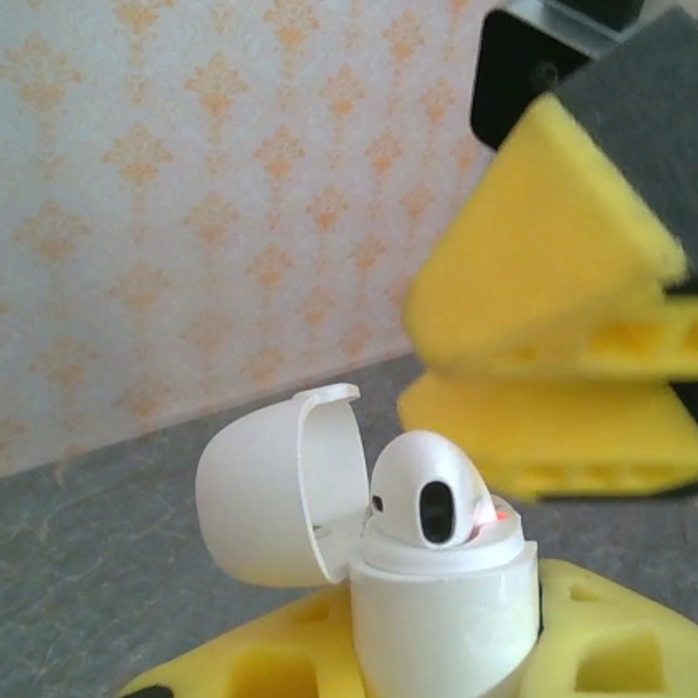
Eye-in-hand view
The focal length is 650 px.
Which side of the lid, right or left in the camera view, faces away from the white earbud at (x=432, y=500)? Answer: Left
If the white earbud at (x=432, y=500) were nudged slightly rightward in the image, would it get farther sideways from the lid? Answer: Yes
